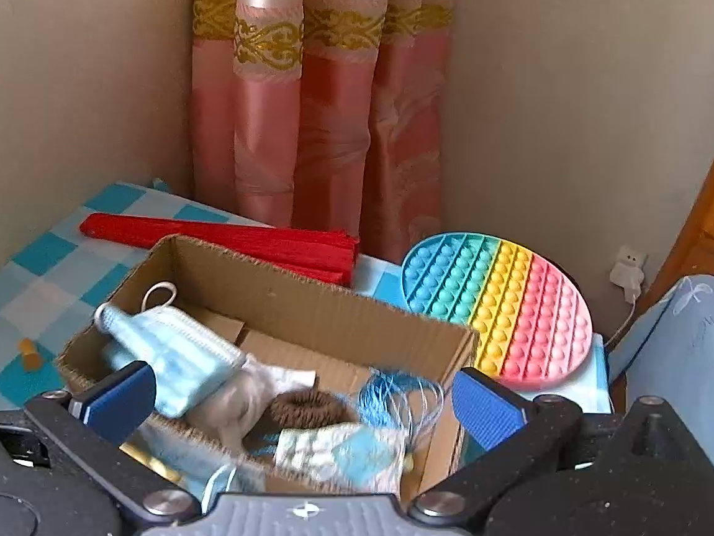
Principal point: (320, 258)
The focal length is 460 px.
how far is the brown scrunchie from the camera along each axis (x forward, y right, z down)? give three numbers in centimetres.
27.1, -0.1, 8.9
